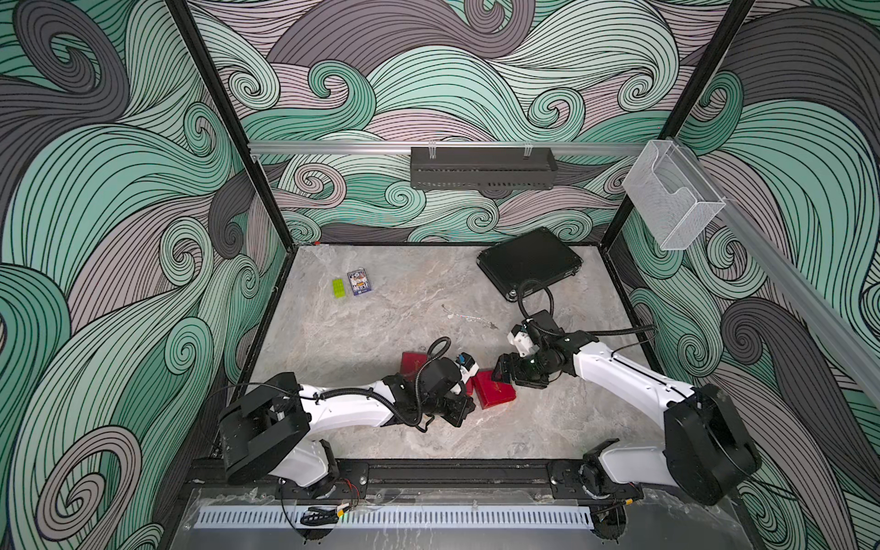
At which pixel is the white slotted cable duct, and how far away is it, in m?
(475, 517), 0.709 m
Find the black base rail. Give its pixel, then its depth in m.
(558, 480), 0.736 m
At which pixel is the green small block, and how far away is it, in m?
(339, 289), 1.087 m
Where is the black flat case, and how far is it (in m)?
(527, 259), 1.122 m
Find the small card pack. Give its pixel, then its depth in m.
(359, 281), 1.104 m
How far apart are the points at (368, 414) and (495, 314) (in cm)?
59.7
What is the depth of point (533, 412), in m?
0.850
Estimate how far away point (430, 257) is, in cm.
120.5
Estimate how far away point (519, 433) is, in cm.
81.8
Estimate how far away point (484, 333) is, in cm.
100.1
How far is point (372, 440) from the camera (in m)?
0.809
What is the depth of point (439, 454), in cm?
78.9
